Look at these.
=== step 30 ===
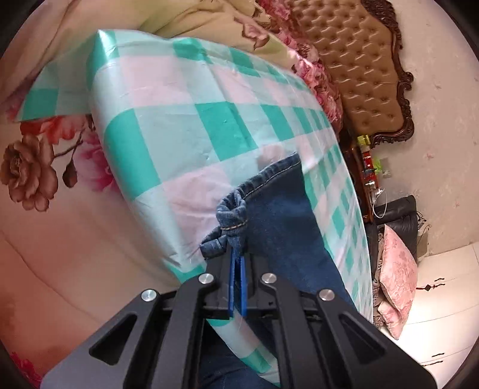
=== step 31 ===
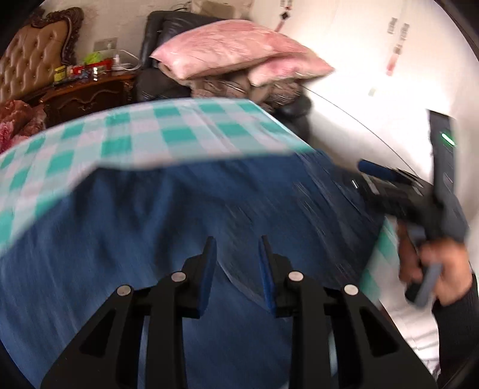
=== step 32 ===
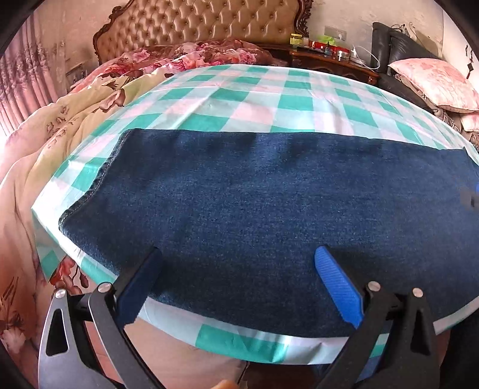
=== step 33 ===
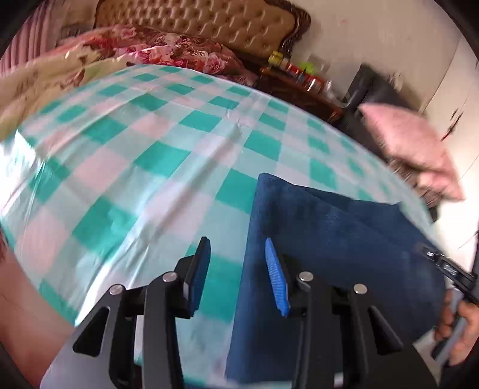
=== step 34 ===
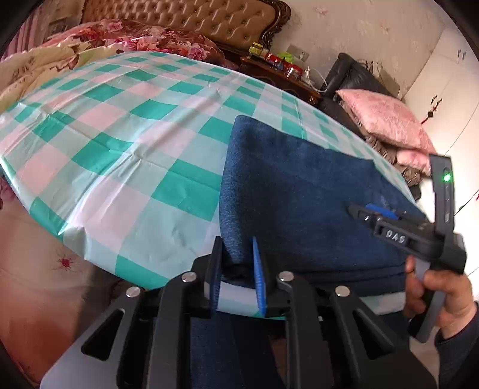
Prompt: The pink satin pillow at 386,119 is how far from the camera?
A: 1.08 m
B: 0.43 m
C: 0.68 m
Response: C

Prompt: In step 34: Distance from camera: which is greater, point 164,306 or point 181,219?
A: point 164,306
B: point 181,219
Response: B

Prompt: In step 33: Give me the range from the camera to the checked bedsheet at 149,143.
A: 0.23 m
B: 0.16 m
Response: A

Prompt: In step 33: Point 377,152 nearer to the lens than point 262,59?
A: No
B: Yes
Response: B

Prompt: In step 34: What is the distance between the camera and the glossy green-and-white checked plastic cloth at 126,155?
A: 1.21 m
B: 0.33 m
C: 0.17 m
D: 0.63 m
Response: C

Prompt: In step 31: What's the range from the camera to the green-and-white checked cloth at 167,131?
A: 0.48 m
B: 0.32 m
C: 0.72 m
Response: B

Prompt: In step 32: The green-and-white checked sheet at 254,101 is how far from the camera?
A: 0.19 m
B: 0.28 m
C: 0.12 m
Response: B

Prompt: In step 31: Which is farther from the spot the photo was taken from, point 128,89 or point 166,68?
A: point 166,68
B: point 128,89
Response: B

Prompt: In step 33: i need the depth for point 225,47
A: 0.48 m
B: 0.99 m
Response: B

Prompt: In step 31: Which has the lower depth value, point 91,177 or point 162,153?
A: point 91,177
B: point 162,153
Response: A

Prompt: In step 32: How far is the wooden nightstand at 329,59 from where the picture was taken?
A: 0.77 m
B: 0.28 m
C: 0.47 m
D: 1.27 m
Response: A

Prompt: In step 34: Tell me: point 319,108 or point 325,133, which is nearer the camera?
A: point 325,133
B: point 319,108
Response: A

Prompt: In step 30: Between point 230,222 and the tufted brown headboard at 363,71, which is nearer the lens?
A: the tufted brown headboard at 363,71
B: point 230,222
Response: B

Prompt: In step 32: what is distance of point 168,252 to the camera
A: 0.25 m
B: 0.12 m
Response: B

